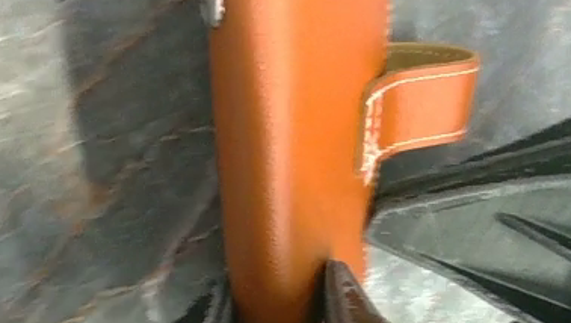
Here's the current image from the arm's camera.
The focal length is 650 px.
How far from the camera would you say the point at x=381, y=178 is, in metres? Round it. Its depth is about 0.19 metres.
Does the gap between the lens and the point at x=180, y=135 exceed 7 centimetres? yep
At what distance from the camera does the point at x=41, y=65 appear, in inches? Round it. Maybe 5 inches.
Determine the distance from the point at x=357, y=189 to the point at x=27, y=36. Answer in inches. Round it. The distance is about 3 inches.
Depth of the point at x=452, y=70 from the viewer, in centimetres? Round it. Around 14 centimetres.
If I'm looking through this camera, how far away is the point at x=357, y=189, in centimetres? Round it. It's roughly 14 centimetres from the lens.
